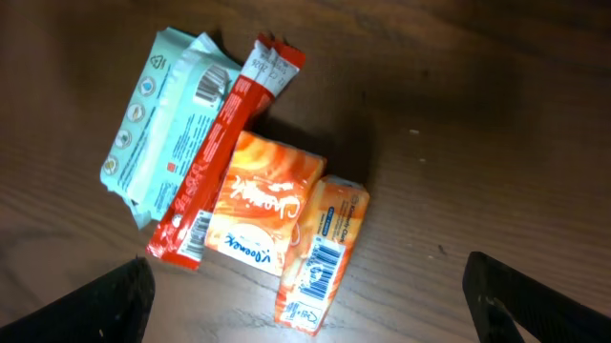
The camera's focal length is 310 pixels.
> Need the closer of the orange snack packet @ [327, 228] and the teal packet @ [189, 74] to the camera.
The orange snack packet.
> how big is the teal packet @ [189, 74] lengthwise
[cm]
Approximately 11.9 cm.
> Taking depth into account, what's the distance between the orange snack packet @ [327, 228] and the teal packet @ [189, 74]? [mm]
Approximately 128 mm.
